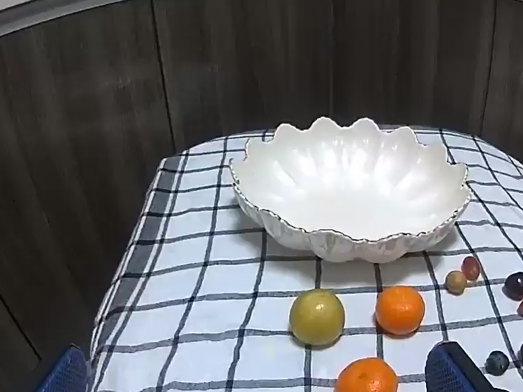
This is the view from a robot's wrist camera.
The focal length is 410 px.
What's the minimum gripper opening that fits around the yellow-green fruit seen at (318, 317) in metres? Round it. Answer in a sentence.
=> For the yellow-green fruit seen at (318, 317), the width is 0.05 meters.
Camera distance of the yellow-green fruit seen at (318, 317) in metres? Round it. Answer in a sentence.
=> The yellow-green fruit seen at (318, 317) has a depth from the camera of 0.33 meters.
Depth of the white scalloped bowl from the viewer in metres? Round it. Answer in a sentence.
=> Seen from the camera, the white scalloped bowl lies at a depth of 0.53 meters.
